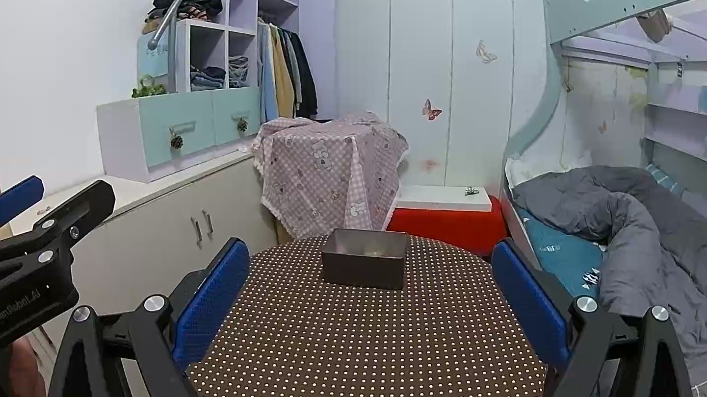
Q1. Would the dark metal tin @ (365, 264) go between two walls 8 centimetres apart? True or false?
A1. false

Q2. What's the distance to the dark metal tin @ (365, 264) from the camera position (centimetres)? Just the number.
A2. 48.5

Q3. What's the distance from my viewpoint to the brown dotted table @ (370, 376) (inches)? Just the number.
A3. 12.1

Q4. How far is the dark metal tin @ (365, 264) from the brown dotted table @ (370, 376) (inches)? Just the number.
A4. 7.9

